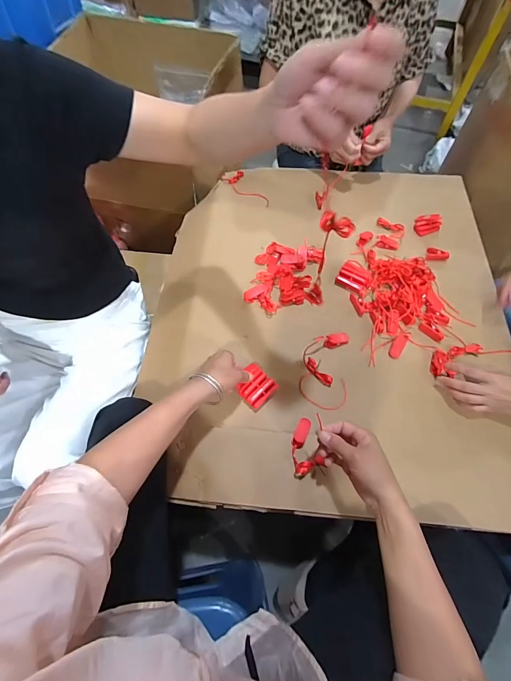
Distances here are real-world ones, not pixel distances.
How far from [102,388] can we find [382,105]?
961 millimetres

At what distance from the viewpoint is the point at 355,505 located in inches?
20.25

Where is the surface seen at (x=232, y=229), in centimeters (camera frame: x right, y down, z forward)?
(-5.4, -25.7, 77.8)

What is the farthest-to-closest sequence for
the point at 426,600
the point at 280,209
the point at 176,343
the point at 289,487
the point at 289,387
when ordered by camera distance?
the point at 280,209
the point at 176,343
the point at 289,387
the point at 289,487
the point at 426,600

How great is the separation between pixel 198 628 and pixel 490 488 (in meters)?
0.51

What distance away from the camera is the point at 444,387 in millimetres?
597

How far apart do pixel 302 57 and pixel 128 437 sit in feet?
1.32

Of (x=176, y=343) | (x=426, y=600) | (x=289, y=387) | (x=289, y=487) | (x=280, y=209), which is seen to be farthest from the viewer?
(x=280, y=209)

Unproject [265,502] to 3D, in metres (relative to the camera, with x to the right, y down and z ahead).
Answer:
(0.016, 0.256, 0.532)

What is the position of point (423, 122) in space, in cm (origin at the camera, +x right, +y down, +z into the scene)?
(93.2, -121.3, 186.7)

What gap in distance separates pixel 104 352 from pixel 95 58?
1115mm

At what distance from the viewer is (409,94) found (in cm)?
88.0

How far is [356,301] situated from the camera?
2.234ft

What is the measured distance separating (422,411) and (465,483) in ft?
0.44

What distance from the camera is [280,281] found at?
703 millimetres

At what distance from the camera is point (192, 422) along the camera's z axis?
0.58 metres

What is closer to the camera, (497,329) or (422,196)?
(497,329)

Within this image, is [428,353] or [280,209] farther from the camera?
[280,209]

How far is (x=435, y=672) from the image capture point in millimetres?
339

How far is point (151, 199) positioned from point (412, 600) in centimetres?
100.6

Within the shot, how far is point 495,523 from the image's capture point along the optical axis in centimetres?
55.3

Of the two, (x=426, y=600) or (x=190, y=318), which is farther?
(x=190, y=318)

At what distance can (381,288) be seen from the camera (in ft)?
2.25
